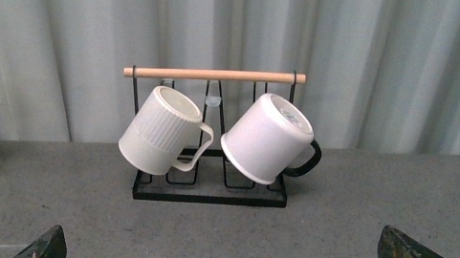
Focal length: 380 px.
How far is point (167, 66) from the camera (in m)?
0.656
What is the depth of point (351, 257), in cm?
46.3
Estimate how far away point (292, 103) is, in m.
0.542
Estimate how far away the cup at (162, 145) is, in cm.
51.1
